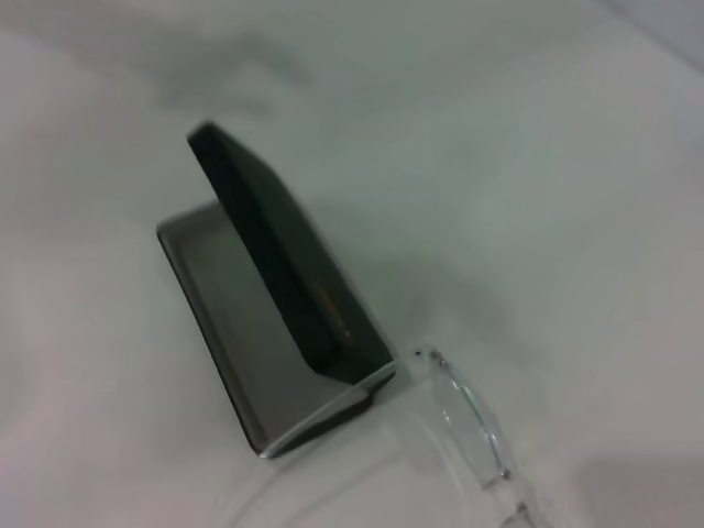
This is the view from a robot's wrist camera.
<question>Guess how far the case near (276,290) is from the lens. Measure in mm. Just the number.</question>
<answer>303</answer>
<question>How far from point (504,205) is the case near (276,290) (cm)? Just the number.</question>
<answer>18.0</answer>
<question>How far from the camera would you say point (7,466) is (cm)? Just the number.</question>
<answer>33.8</answer>
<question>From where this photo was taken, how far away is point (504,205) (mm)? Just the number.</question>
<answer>419</answer>
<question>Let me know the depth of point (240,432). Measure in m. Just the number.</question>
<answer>0.340</answer>
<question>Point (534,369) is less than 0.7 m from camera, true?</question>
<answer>yes</answer>
